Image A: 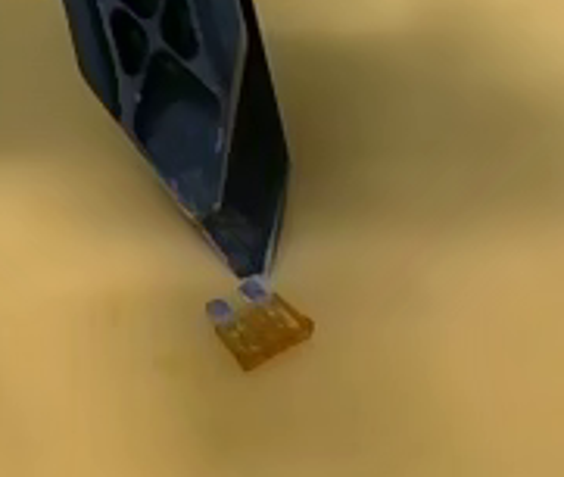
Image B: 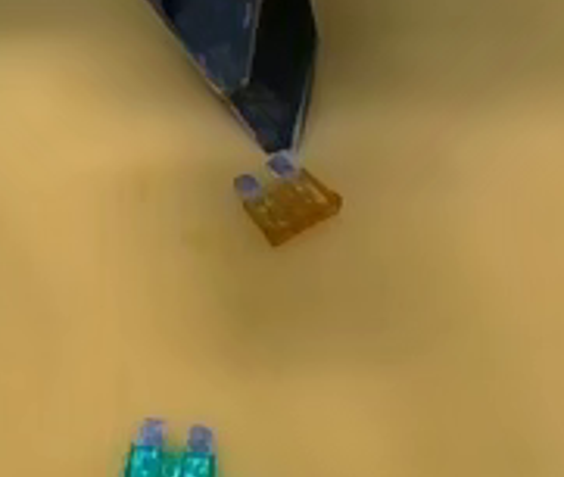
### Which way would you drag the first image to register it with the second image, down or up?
Up.

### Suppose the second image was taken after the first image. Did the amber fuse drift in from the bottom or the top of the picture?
The bottom.

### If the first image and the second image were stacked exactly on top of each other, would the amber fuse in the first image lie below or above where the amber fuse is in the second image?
Below.

